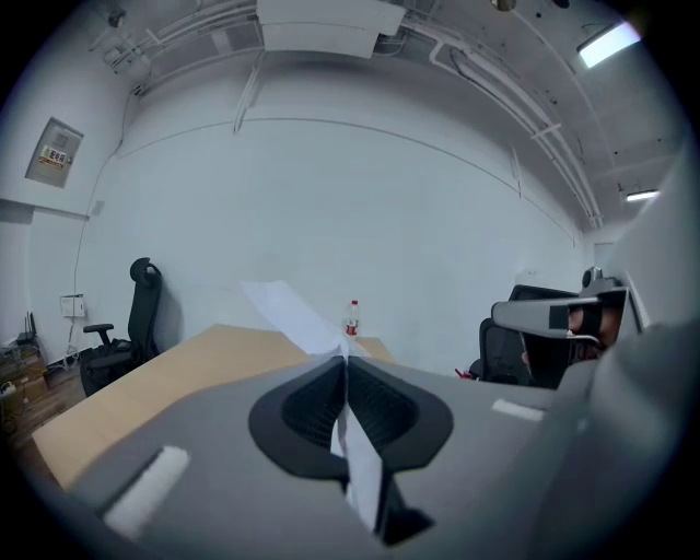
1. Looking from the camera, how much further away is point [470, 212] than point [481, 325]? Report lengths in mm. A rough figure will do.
roughly 455 millimeters
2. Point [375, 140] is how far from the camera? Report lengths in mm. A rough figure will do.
roughly 929 millimeters
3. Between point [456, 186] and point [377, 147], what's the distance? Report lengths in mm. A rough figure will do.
roughly 670 millimeters
